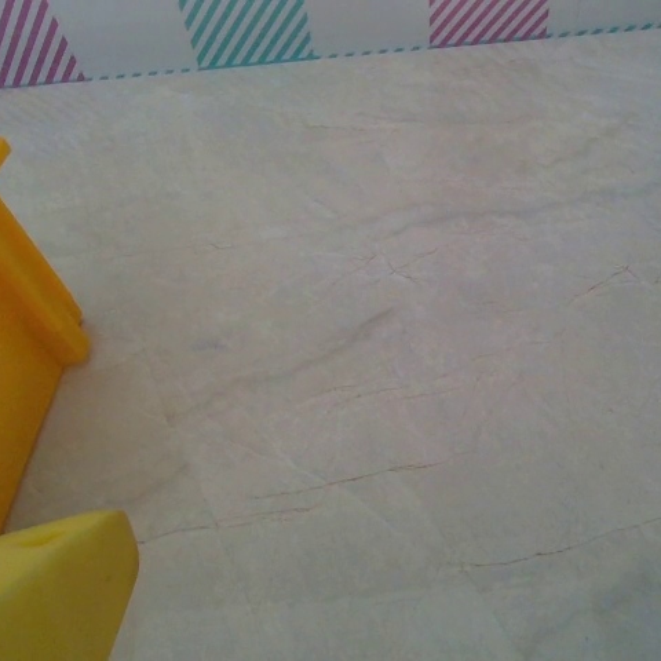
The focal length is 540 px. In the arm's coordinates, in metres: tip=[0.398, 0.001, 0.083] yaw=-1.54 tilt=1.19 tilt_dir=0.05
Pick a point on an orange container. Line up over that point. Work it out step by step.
Orange container: at (21, 317)
Where the gripper would land: (416, 636)
Gap right in the picture ≈ -0.131 m
Gap up in the picture ≈ 0.091 m
Picture right, in the arm's axes = (cos(yaw), sin(yaw)) = (cos(-1.54), sin(-1.54)) = (0.031, -1.000)
Picture up, in the arm's axes = (-sin(yaw), cos(yaw)) = (1.000, 0.031)
Move = gap right · picture right + gap up · picture up = -0.131 · (0.031, -1.000) + 0.091 · (1.000, 0.031) = (0.087, 0.134) m
Goal = tip + move = (0.398, 0.001) + (0.087, 0.134) = (0.485, 0.135) m
Distance to move = √(0.087² + 0.134²) = 0.160 m
Lined up before moving (within 0.02 m)? 0.160 ≥ 0.02, so no
